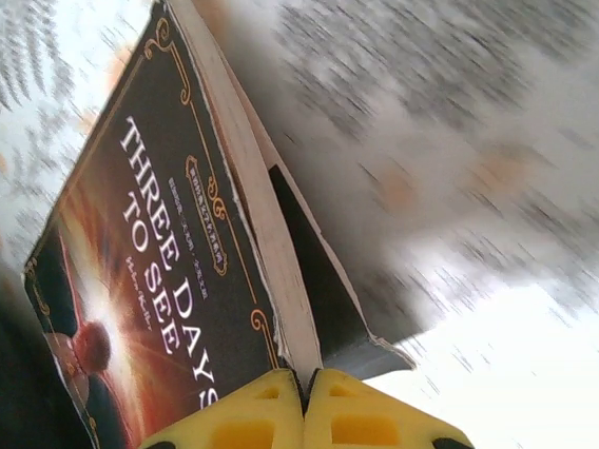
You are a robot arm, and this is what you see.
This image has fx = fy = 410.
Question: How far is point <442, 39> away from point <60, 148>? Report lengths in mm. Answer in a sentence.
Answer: In the real scene, point <442, 39> and point <60, 148> are separated by 204 mm, point to point.

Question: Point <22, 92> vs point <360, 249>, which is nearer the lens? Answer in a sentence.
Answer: Out of point <22, 92> and point <360, 249>, closest to the camera is point <360, 249>.

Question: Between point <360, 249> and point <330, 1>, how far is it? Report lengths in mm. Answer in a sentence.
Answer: The Euclidean distance from point <330, 1> to point <360, 249> measures 77 mm.

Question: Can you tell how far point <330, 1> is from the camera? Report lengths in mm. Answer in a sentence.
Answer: Seen from the camera, point <330, 1> lies at a depth of 126 mm.

